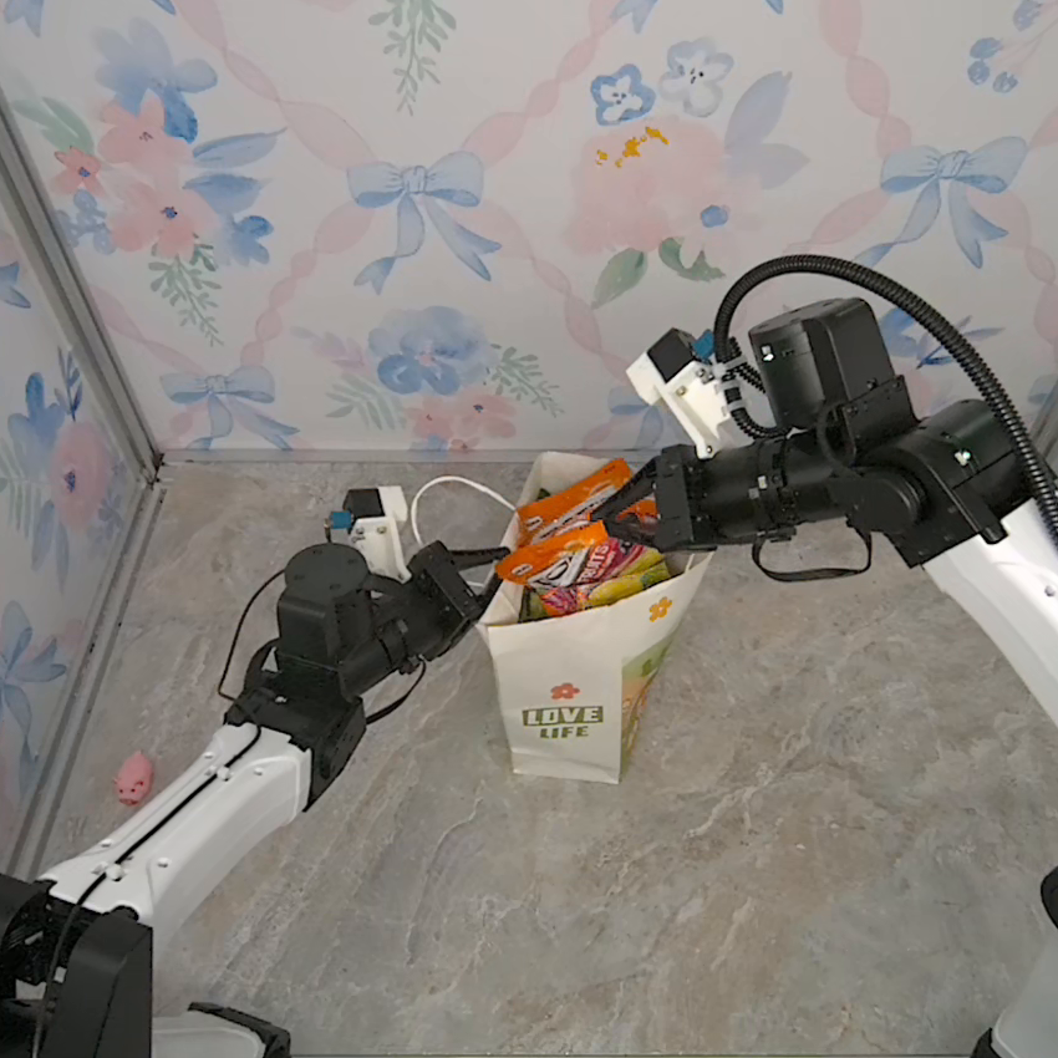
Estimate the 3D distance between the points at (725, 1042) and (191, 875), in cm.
51.7
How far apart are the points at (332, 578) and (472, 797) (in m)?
0.38
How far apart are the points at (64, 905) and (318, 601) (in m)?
0.23
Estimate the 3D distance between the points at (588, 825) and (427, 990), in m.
0.21
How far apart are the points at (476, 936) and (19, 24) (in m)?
0.93
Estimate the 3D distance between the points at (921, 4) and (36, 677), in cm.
110.9
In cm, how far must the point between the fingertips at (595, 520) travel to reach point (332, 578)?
19.0
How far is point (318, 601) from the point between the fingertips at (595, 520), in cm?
20.3
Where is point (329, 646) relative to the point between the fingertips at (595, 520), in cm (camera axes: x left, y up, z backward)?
18.4, -8.7, 3.8
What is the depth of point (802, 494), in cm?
55.6
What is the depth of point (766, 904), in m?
0.87
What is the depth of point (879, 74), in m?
0.90
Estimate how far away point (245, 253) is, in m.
1.04
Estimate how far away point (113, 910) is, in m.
0.45
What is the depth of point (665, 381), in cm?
61.7
